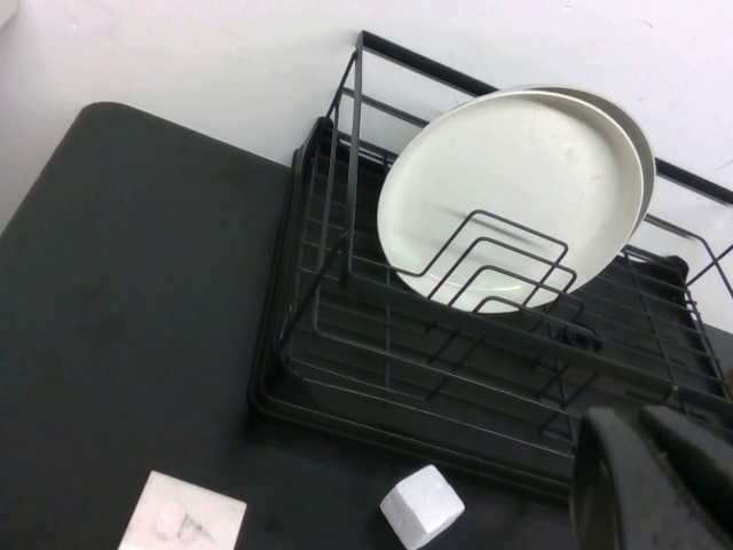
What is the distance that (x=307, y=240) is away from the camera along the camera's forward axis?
57.1 centimetres

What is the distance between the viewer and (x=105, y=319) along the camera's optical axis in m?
0.468

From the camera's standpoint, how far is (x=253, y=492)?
0.419m

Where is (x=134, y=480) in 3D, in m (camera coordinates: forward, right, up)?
(0.395, -0.129, -0.111)

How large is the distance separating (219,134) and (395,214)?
0.257 meters

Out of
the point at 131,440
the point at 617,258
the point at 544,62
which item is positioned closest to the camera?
the point at 131,440

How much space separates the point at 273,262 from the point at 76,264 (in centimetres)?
15.2

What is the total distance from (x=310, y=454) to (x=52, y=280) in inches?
8.36

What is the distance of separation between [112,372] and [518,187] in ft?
1.053

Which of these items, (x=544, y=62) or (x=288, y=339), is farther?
(x=544, y=62)

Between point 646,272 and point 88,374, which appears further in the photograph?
point 646,272

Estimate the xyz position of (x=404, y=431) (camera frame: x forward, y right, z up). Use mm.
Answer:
(477, 29, -101)

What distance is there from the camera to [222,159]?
2.144 feet

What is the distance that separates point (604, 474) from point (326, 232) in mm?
483

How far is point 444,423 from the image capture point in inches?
19.45

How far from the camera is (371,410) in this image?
0.475 metres

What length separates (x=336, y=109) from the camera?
2.194 ft

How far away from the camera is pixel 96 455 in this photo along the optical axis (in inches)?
15.62

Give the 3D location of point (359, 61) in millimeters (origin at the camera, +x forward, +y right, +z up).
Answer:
(584, -3, 188)

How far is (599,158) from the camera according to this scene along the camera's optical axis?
512mm

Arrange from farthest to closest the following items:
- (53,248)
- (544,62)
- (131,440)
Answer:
(544,62), (53,248), (131,440)

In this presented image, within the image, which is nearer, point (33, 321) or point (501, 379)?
point (33, 321)

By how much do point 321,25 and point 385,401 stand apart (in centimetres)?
33.6
